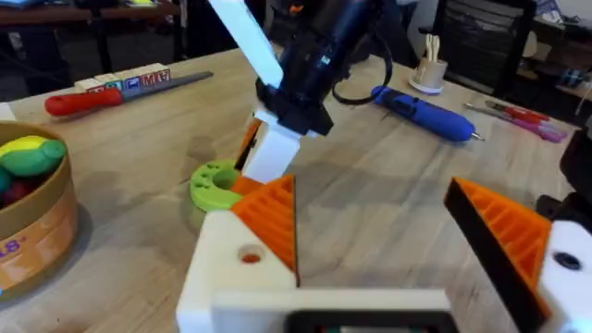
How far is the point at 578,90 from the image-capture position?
5.874 feet

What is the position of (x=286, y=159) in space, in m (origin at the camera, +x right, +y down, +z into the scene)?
(-0.007, -0.010, 0.312)

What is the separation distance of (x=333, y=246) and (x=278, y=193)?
0.786 feet

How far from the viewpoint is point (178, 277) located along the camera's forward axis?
314 millimetres

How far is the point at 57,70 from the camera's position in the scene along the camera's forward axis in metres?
1.342

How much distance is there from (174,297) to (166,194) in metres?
0.138

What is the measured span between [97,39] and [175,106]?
0.344m

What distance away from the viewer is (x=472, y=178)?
52.9cm

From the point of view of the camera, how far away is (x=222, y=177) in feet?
1.373

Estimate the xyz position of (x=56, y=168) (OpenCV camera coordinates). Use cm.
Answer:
(-19.7, -0.1, 28.1)

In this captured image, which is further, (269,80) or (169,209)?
(169,209)

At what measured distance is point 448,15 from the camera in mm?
1611

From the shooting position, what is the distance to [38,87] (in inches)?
53.40

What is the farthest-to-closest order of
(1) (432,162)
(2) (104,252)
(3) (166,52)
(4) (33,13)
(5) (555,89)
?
(3) (166,52) > (5) (555,89) > (4) (33,13) > (1) (432,162) > (2) (104,252)

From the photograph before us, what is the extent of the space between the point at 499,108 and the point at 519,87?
129.9 cm

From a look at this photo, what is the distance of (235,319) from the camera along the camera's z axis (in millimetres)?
92

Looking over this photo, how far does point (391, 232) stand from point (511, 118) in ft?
1.702

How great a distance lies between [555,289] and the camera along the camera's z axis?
100 millimetres

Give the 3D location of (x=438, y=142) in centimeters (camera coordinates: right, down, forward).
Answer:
(26.2, -4.9, 60.7)

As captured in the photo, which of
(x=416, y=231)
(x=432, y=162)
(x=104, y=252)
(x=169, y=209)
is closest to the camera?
(x=104, y=252)

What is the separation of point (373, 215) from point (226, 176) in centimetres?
19.1

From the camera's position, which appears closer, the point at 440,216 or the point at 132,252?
the point at 132,252

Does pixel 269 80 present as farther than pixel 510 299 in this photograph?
Yes
